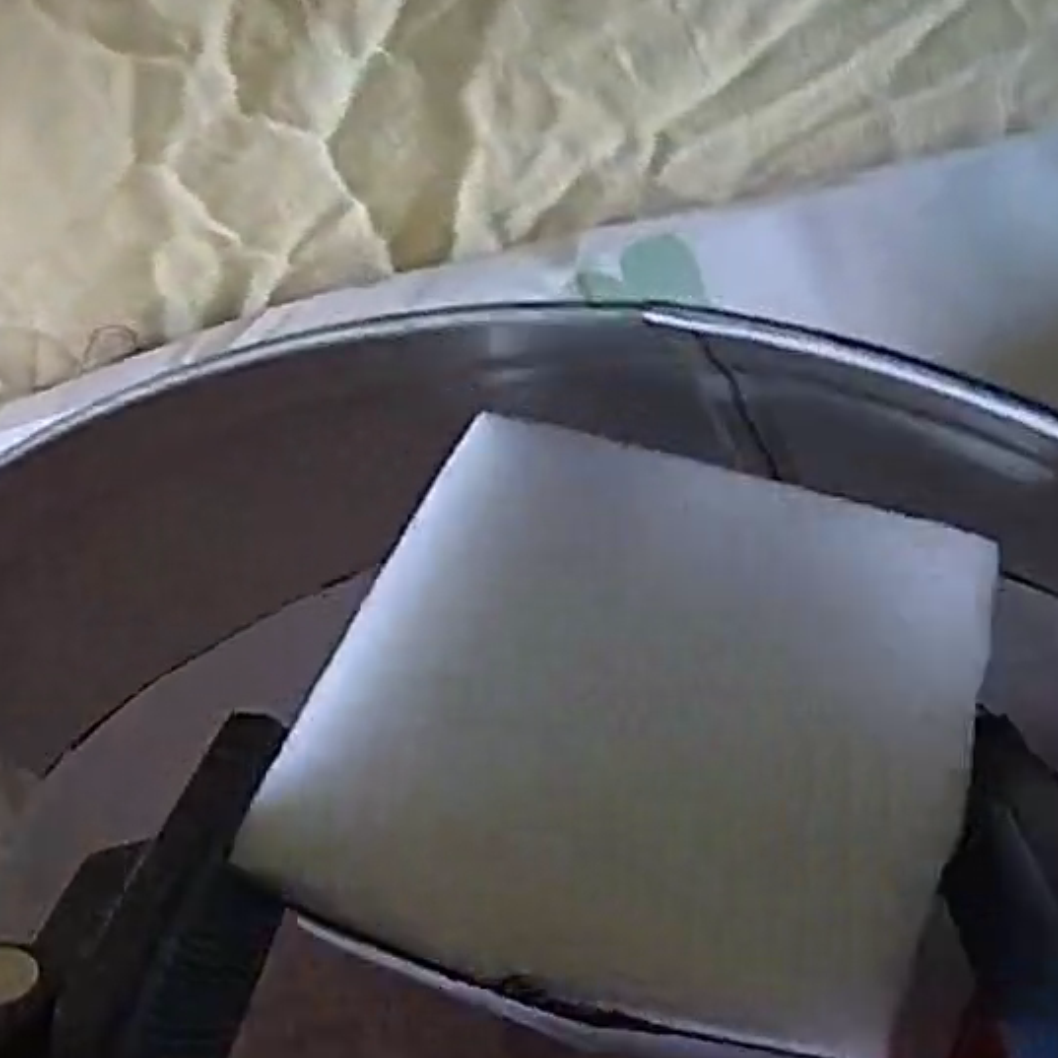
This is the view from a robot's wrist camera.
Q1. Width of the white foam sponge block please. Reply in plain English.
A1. Something like 5.7 cm.

